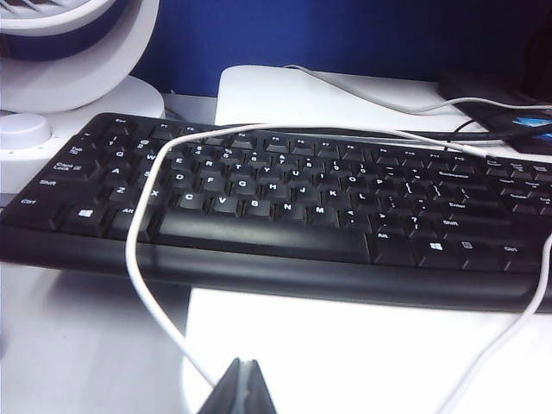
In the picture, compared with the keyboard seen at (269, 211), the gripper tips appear lower.
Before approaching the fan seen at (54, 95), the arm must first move 18.4 cm to the left and 0.3 cm up.
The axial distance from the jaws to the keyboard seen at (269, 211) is 12.9 cm.
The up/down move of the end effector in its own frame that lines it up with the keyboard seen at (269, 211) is 3.1 cm down.
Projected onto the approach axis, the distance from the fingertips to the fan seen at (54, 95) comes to 26.7 cm.
